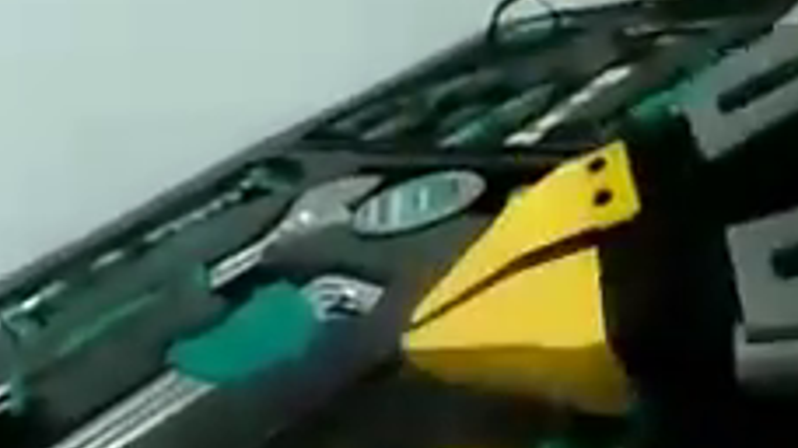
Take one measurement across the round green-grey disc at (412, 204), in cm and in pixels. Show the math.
Real span ≈ 5.5 cm
Edge pixels: (350, 225), (483, 181)
Span in the image = sqrt((483 - 350)^2 + (225 - 181)^2) = 140 px
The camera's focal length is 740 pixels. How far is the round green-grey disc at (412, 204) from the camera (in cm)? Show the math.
Distance = focal length * real span / span in the image = 740 * 5.5 / 140 = 29.1 cm
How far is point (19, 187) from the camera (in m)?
0.557
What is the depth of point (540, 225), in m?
0.139
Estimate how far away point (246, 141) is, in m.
0.686
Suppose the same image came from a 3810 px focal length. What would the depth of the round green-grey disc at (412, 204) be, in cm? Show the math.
Distance = focal length * real span / span in the image = 3810 * 5.5 / 140 = 149.7 cm
